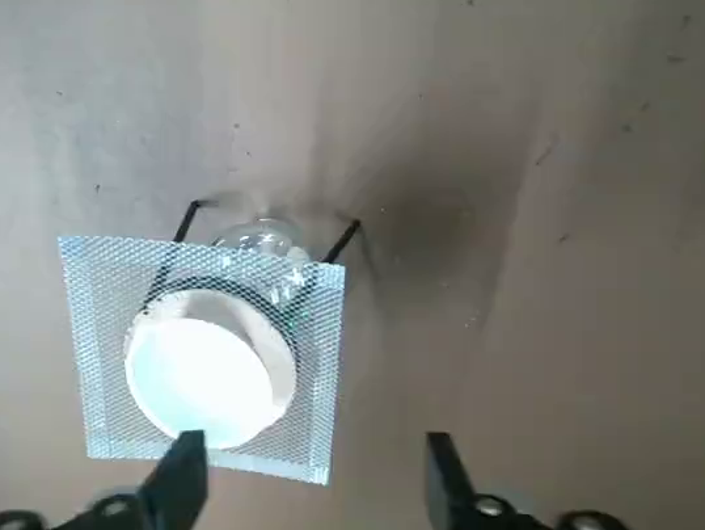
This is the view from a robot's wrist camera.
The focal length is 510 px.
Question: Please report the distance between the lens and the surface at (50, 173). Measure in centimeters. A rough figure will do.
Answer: That's 34 centimeters.

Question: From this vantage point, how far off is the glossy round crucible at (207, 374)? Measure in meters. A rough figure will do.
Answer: Around 0.23 meters.

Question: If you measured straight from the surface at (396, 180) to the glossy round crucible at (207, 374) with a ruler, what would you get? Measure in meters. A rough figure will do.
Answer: Roughly 0.17 meters.

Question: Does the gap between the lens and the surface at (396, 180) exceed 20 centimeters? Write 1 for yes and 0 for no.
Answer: 1

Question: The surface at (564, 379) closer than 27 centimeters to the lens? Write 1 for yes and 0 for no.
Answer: 0

